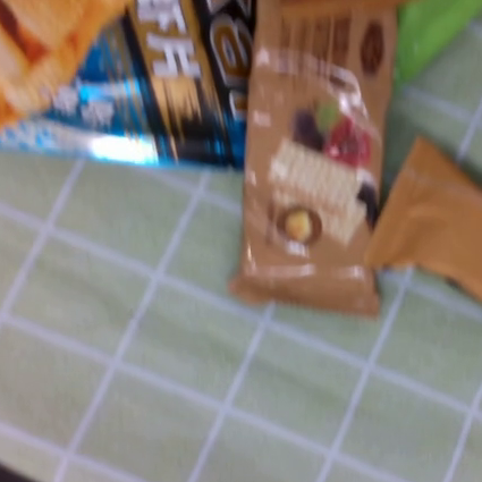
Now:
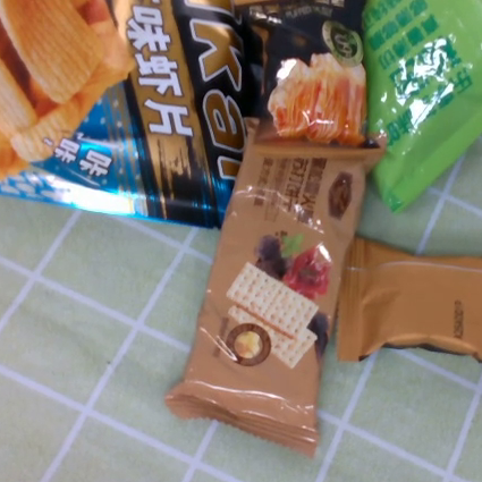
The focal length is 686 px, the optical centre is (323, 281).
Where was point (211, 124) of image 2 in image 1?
[220, 57]
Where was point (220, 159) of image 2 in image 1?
[232, 94]
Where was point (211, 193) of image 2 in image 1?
[224, 131]
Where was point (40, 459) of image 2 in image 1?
[74, 412]
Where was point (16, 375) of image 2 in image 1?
[42, 332]
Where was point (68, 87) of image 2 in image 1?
[60, 28]
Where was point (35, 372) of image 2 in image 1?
[60, 327]
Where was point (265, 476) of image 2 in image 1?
[292, 422]
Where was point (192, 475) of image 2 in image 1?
[221, 423]
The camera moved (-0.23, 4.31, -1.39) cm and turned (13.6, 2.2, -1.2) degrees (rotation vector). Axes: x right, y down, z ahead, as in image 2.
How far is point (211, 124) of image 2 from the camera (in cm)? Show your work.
In image 1: (220, 57)
Lens distortion: small
Corrected for the turn = (220, 57) rotated by (-13.6, -2.2, 1.2) degrees = (201, 224)
Parallax in y = 224 - 124 = 100 px
Pixels from centre = 224 - 281 = -57 px
Depth = (focal length * move down - pixels from centre * move ahead) / parallax = (686 * 4.31 - (-57) * (-1.39)) / 100 = (2956.66 - 79.23) / 100 = 2877.43 / 100 = 28.8 cm
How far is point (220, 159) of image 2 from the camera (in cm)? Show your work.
In image 1: (232, 94)
Lens distortion: small
Corrected for the turn = (232, 94) rotated by (-13.6, -2.2, 1.2) degrees = (211, 259)
Parallax in y = 259 - 159 = 100 px
Pixels from centre = 259 - 281 = -22 px
Depth = (focal length * move down - pixels from centre * move ahead) / parallax = (686 * 4.31 - (-22) * (-1.39)) / 100 = (2956.66 - 30.58) / 100 = 2926.08 / 100 = 29.3 cm
